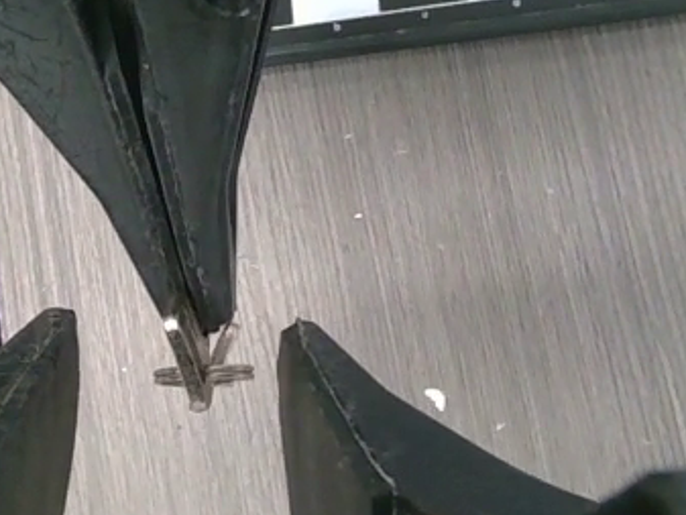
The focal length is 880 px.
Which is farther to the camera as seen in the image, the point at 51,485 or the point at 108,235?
the point at 108,235

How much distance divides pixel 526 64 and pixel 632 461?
0.17 metres

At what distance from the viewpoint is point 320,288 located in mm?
385

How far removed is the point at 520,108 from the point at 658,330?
0.10 m

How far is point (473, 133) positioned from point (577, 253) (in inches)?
2.54

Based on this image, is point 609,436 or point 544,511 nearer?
point 544,511

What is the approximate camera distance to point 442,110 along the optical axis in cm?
38.4

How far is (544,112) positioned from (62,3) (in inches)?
11.91

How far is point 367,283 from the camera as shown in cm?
38.4

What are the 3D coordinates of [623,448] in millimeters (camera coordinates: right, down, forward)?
(109, 76, 375)

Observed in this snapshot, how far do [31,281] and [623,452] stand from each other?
264 millimetres

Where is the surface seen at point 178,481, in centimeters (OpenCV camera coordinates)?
(-7.4, 10.0, 38.7)

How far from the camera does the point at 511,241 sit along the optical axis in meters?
0.38

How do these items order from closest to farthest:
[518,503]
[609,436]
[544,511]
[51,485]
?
[544,511], [518,503], [51,485], [609,436]

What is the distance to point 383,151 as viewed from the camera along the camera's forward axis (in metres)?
0.39

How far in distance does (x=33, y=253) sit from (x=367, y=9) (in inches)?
7.31

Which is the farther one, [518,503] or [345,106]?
[345,106]

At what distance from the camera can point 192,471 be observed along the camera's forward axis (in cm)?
38.7

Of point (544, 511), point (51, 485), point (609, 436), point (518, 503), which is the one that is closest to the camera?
point (544, 511)

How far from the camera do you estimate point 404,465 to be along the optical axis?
0.09 meters

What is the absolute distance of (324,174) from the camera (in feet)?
1.27

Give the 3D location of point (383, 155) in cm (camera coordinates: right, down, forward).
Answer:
(1.6, -4.4, 38.5)

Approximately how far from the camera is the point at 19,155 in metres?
0.40
